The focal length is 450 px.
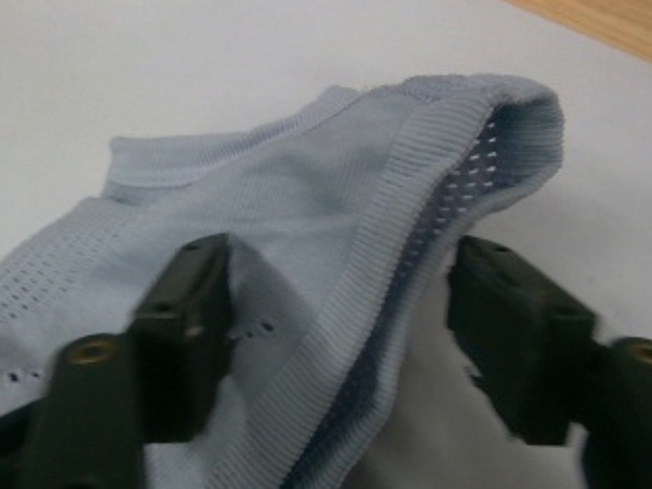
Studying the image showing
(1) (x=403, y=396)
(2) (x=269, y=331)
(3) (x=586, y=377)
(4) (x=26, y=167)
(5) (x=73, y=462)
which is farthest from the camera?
(4) (x=26, y=167)

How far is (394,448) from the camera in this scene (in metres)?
0.126

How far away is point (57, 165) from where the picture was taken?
0.599ft

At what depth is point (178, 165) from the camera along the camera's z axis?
0.134 meters

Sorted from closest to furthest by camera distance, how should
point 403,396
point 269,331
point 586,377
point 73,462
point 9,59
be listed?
point 73,462
point 586,377
point 269,331
point 403,396
point 9,59

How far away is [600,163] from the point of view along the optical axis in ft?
0.509

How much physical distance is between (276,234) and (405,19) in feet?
0.451

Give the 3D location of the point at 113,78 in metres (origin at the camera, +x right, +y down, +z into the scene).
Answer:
(-0.097, -0.076, 0.200)

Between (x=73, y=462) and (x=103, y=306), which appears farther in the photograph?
(x=103, y=306)

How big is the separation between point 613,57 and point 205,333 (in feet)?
0.589

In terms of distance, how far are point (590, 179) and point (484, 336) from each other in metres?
0.097

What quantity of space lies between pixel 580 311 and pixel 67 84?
224 mm

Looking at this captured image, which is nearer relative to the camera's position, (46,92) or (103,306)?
(103,306)

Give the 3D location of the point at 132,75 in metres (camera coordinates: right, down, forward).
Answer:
(-0.088, -0.077, 0.199)

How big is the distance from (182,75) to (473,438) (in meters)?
0.177

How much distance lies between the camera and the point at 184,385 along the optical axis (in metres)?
0.067

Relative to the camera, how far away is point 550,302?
0.233 feet

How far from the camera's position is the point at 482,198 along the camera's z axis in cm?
9.7

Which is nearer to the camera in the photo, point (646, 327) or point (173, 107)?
point (646, 327)

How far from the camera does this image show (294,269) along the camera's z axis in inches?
3.76

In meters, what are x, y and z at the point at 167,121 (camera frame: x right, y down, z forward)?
(-0.066, -0.051, 0.184)

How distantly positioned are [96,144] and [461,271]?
0.528ft

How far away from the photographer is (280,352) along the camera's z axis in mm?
90
